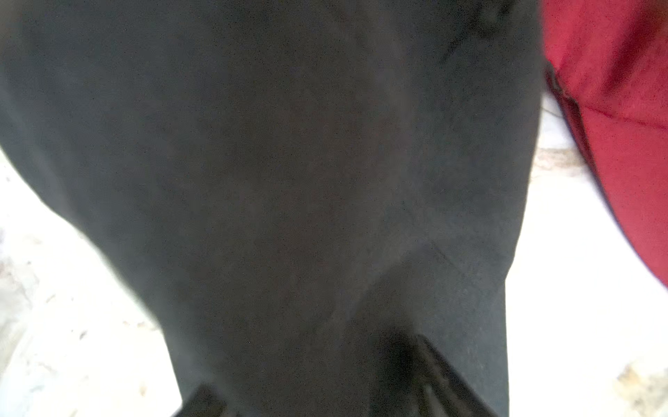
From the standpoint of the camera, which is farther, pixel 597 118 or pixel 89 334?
pixel 89 334

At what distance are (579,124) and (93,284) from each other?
0.316 m

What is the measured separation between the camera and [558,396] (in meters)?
0.113

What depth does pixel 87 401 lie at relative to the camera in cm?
14.3

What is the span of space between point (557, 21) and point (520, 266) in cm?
10.9

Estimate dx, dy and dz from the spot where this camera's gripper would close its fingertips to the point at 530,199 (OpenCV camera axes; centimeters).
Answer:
(11.4, -5.9, 3.6)

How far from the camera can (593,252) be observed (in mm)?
123

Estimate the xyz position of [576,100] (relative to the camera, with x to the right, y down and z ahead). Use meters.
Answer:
(0.129, -0.057, 0.122)

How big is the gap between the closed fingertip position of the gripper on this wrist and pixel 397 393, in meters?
0.029

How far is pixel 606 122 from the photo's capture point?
11.1cm

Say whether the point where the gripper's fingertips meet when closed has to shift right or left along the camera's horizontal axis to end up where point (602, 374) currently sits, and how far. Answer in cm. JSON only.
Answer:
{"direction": "right", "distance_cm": 13.2}

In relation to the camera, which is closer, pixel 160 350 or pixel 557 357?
pixel 557 357

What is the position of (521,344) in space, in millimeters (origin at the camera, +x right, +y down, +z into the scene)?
(98, 61, 119)

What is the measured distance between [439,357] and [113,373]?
0.627 ft

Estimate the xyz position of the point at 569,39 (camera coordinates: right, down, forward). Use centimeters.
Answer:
(10.5, -7.3, 10.2)

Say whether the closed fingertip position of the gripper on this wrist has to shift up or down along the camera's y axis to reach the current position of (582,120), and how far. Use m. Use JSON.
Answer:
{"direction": "up", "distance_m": 0.099}

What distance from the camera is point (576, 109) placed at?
0.417 feet

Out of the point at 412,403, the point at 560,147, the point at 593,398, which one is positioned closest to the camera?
the point at 412,403

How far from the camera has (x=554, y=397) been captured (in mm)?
113

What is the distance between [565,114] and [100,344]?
316 mm

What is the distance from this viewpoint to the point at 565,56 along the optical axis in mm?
106

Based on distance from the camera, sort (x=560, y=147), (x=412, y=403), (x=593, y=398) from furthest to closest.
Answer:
(x=560, y=147), (x=593, y=398), (x=412, y=403)

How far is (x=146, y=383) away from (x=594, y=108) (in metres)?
0.283

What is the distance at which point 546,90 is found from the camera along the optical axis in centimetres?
14.0

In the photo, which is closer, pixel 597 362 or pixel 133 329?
pixel 597 362

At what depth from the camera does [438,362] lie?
0.076 m

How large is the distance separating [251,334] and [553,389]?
5.78 inches
